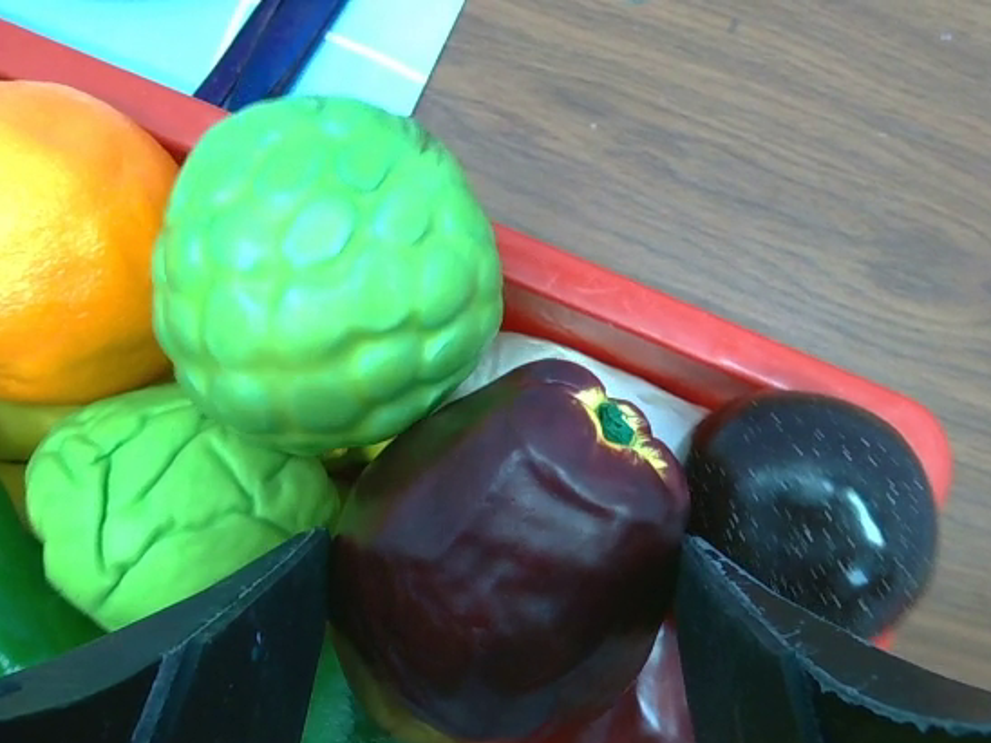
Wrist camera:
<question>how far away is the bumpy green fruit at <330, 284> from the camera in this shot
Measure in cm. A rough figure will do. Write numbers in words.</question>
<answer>Twelve centimetres</answer>
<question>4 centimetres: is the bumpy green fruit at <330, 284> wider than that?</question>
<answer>Yes</answer>
